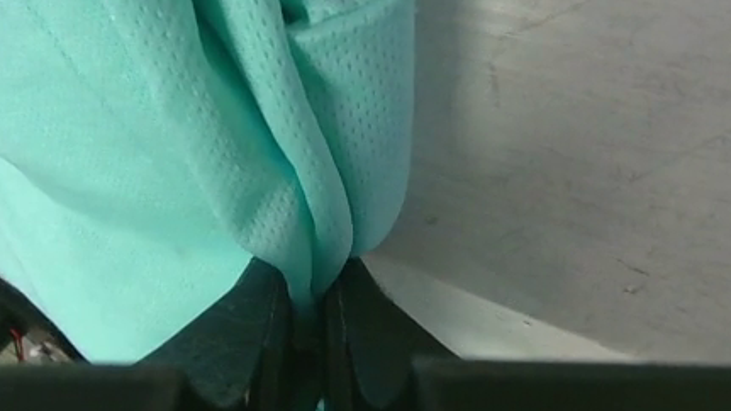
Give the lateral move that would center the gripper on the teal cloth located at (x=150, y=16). Left: 0.8 in.
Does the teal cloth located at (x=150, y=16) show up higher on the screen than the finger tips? Yes.
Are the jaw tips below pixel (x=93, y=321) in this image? No.
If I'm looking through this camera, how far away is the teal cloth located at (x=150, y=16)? 3.7 in.
